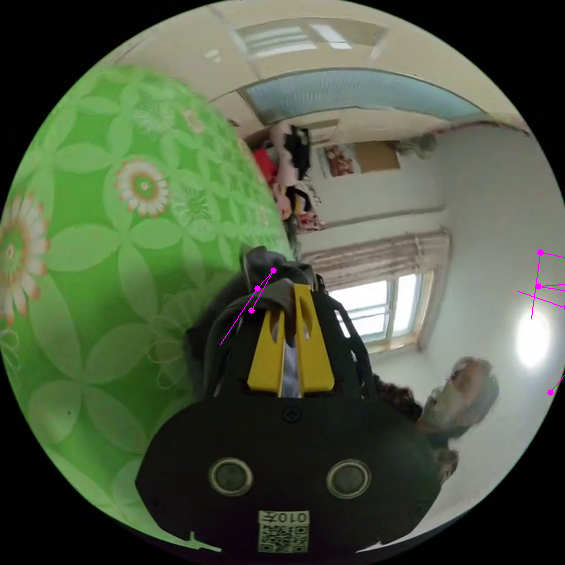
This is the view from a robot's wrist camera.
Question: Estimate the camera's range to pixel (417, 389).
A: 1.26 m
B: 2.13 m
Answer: B

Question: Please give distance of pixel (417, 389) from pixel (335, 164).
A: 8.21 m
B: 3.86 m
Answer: B

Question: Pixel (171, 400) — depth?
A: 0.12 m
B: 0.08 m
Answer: A

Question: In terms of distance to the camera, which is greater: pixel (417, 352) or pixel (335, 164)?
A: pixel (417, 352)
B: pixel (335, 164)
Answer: A

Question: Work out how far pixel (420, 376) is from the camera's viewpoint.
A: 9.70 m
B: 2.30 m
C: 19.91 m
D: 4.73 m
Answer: B

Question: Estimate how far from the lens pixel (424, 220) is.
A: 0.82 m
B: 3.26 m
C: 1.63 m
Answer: C

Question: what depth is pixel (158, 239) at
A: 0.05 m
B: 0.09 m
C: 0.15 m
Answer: C

